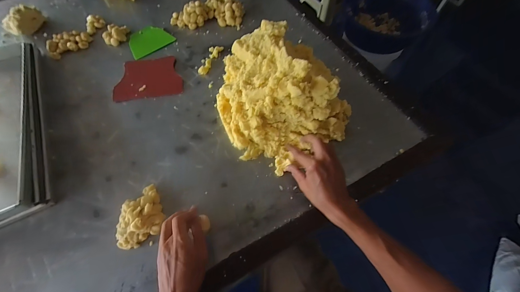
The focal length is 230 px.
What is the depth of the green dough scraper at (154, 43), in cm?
68.0
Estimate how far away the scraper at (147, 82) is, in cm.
61.1
